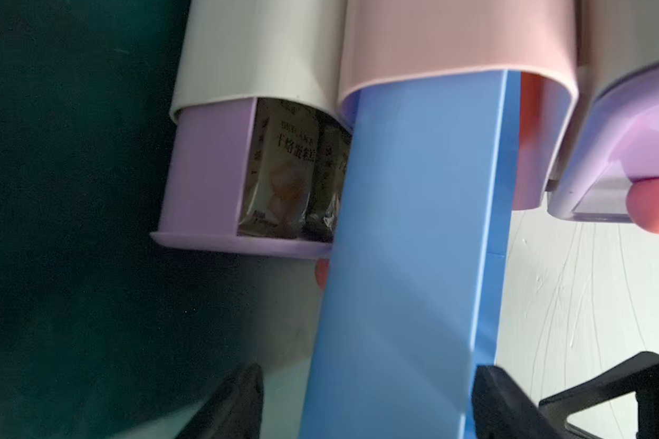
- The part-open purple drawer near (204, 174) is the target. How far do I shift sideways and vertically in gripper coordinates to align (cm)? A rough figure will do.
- The gripper should go 5 cm to the left and 4 cm up.
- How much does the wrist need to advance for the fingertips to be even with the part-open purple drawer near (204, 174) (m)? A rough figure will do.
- 0.04 m from the fingertips.
